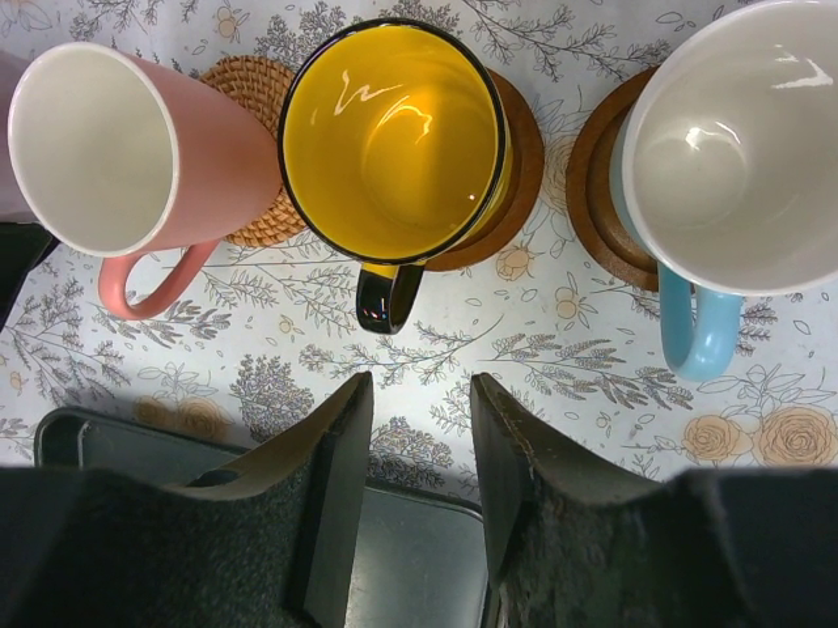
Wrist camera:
To bring the pink cup @ 138,162 to the yellow cup @ 397,151, should the robot move it toward the left or the right side of the image? Return JSON. -> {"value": "right"}
Looking at the picture, is the woven coaster @ 254,81 down or up from the brown coaster @ 600,232? Just say which. Return JSON. -> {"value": "up"}
Relative to the pink cup @ 138,162, which way is the light blue cup @ 726,156 in the photo: right or left? Return JSON. -> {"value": "right"}
Pick the pink cup @ 138,162 as your reference: is the brown coaster @ 600,232 to the left or to the right in the frame? Return JSON. -> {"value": "right"}
